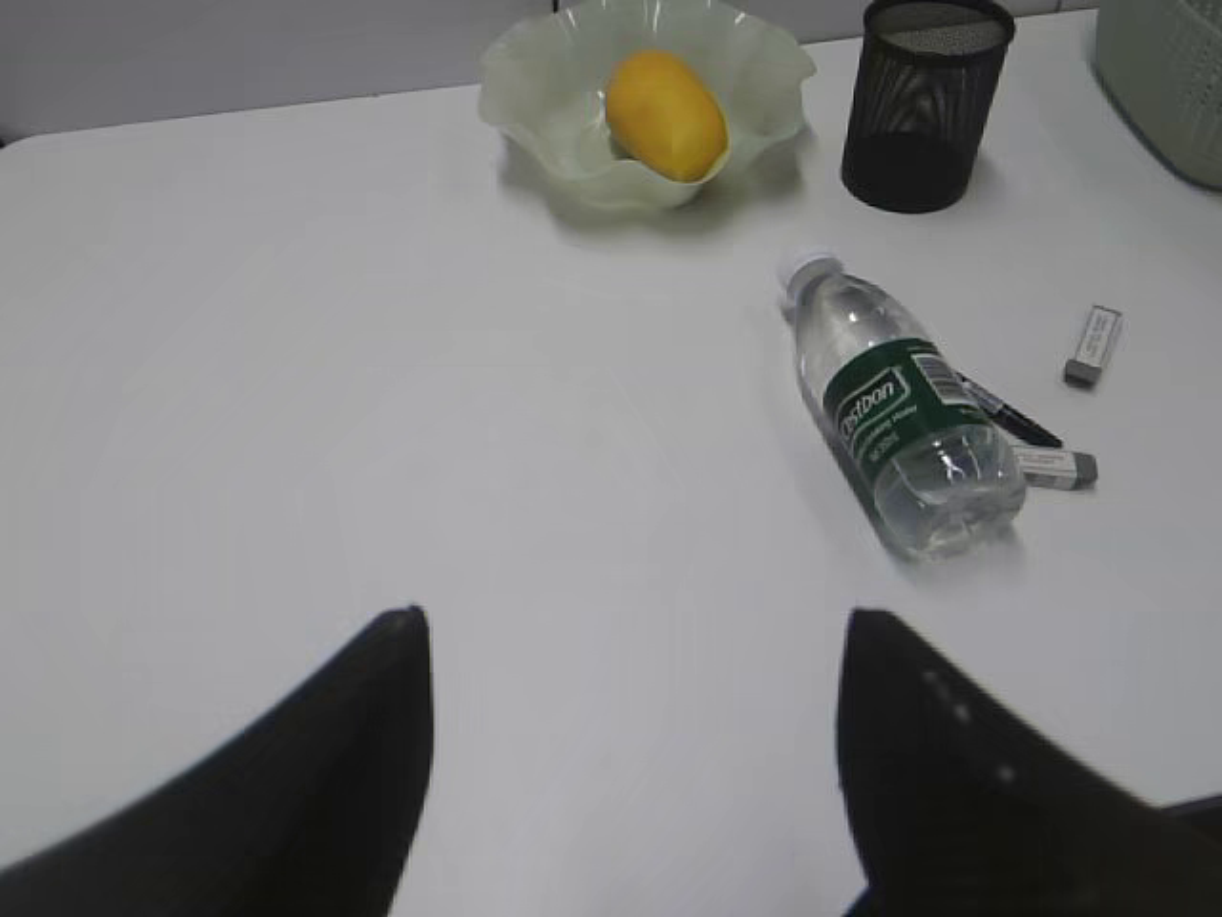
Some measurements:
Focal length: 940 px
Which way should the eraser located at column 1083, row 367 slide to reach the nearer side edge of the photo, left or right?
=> right
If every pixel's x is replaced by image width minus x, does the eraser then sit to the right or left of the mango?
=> left
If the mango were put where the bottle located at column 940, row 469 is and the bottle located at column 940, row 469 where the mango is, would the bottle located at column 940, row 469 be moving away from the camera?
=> yes
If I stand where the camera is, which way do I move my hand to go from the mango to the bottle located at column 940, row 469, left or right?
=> right
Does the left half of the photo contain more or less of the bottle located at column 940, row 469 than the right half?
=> less
